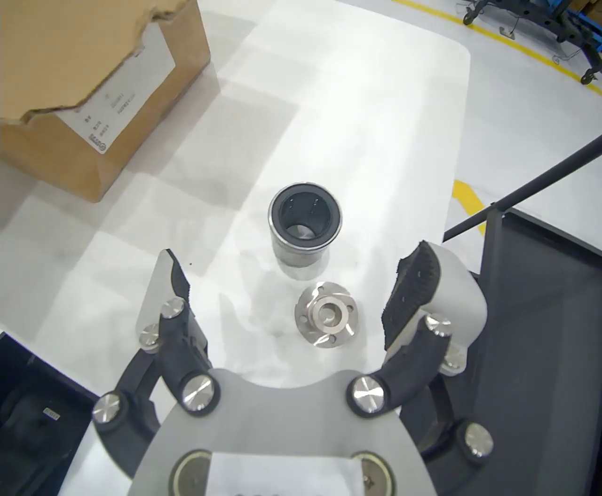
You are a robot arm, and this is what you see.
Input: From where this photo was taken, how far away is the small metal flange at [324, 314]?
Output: Estimated at 19.0 centimetres.
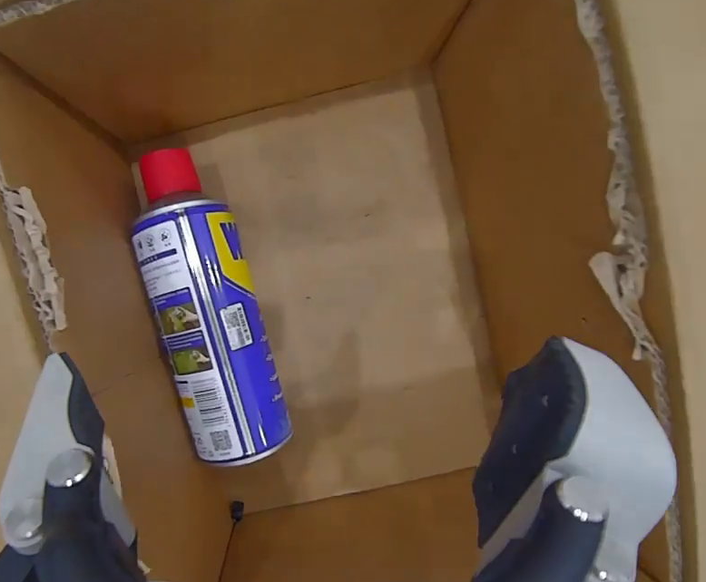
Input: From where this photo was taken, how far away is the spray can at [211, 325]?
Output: Estimated at 23.9 centimetres.
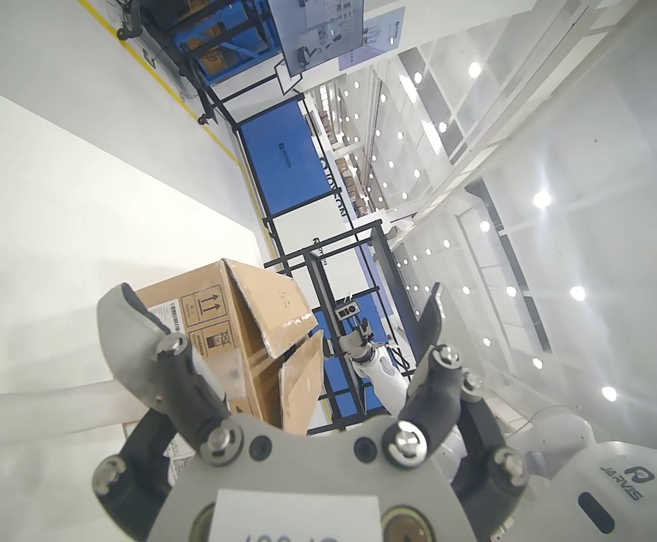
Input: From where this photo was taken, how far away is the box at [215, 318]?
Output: Estimated at 24.7 centimetres.
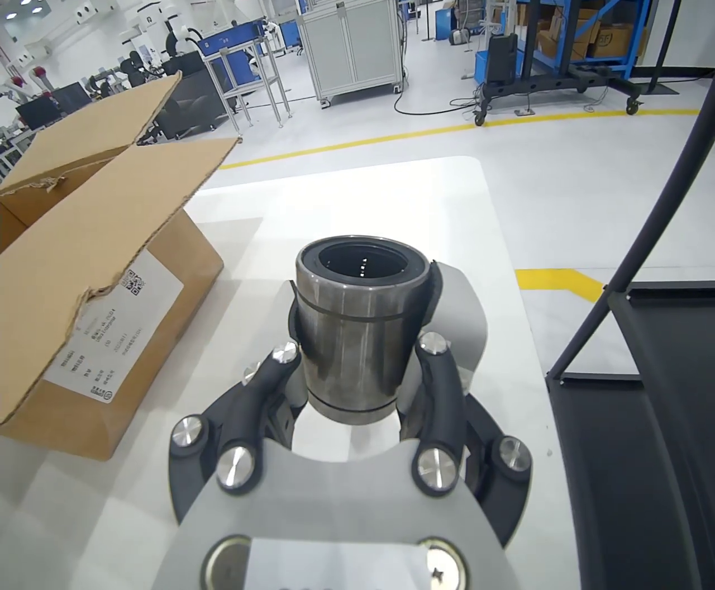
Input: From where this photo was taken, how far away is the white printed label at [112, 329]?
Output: Estimated at 22.4 centimetres.
